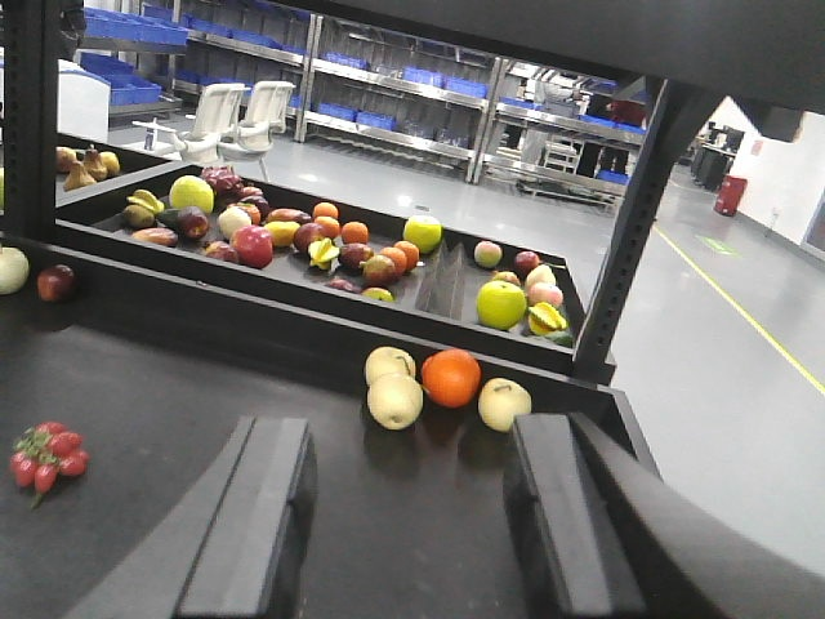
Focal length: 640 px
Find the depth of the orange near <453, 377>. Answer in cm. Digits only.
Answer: 98.6
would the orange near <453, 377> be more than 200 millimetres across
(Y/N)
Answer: N
